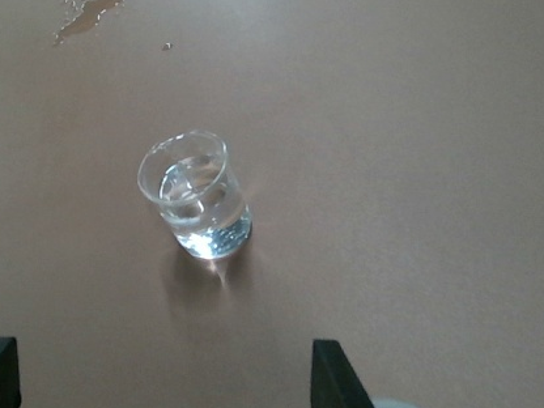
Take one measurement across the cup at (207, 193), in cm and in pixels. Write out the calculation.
Physical size ~ 4.3 cm
Opposite edges: (159, 211), (236, 183)
Size in the image = sqrt((236 - 159)**2 + (211 - 183)**2) = 82 px
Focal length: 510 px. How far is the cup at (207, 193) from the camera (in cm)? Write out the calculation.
Distance = focal length * physical size / size in the image = 510 * 4.3 / 82 = 26.7 cm
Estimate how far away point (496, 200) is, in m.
0.251
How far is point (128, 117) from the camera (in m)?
0.385
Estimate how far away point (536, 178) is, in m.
0.252
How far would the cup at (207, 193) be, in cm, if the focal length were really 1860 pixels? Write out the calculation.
Distance = focal length * physical size / size in the image = 1860 * 4.3 / 82 = 97.5 cm
